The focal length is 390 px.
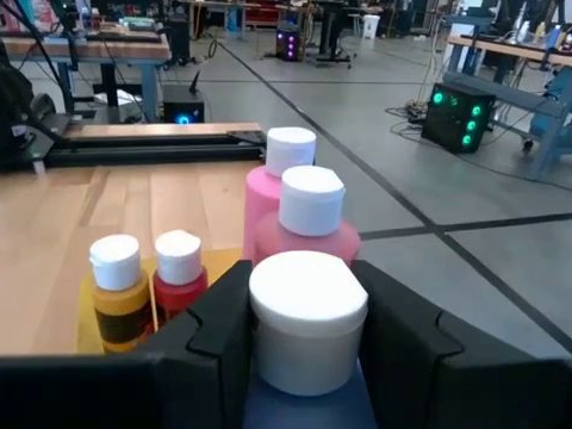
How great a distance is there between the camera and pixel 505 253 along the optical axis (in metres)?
1.998

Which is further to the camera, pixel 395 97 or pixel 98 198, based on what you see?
pixel 395 97

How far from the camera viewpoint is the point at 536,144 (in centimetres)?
347.3

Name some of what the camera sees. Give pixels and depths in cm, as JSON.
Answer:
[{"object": "white cap", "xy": [261, 312], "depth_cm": 8.4}]

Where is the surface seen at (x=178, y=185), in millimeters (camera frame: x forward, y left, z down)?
(510, 144, -39)

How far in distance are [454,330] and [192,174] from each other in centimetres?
50.7

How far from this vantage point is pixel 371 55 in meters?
6.271

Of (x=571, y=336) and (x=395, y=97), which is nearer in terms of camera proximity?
(x=571, y=336)

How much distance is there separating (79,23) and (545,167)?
313.3 centimetres

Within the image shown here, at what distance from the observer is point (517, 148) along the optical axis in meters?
3.473

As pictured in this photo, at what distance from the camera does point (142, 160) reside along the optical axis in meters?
0.561

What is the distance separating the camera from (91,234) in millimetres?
398

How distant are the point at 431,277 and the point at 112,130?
5.017ft

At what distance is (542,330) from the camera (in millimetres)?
1533

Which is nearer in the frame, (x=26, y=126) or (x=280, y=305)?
(x=280, y=305)

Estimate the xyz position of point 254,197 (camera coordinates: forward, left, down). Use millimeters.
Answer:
(217, 18, -10)

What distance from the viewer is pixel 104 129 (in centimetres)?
66.2
